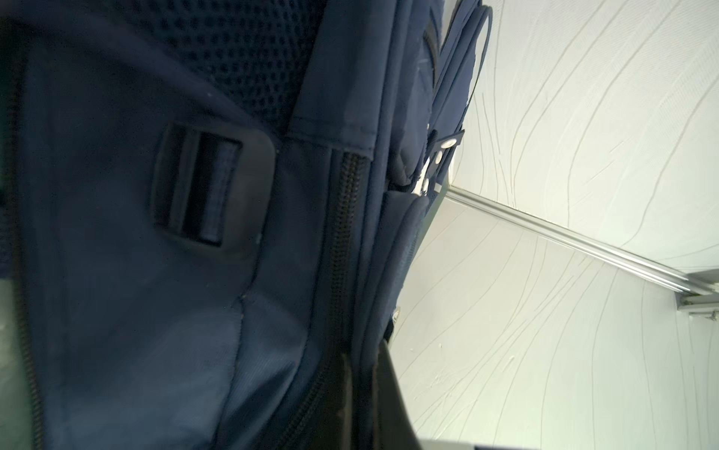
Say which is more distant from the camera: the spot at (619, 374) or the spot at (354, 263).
Comparing the spot at (619, 374) with the spot at (354, 263), the object at greater depth is the spot at (619, 374).
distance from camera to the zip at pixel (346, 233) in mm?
In this image, the depth of the zip at pixel (346, 233) is roughly 79 mm.
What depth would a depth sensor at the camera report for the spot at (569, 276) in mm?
The depth of the spot at (569, 276) is 627 mm.
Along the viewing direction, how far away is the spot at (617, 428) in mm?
From the look of it, the spot at (617, 428) is 515 mm from the camera.
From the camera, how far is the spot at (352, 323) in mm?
The spot at (352, 323) is at a depth of 83 mm.
